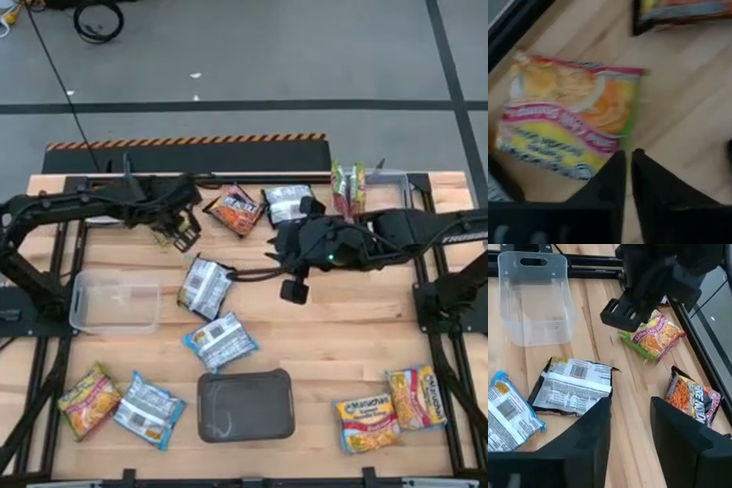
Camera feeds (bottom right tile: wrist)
I'm curious how wide the black-and-white packet near [573, 387] is.
Answer:
5.2in
Tell me the distance between the camera and the black-and-white packet near [573, 387].
Answer:
15.1in
